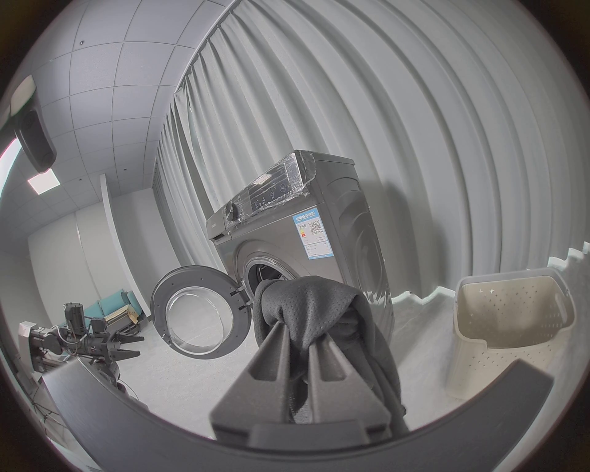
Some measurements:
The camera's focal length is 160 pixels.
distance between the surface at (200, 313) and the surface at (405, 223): 40.5 in
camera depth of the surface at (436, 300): 26.7 in
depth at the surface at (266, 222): 16.4 in
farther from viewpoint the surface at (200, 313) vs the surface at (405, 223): the surface at (405, 223)
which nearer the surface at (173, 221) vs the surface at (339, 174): the surface at (339, 174)
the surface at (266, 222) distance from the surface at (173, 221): 116.8 in
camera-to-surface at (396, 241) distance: 30.6 in
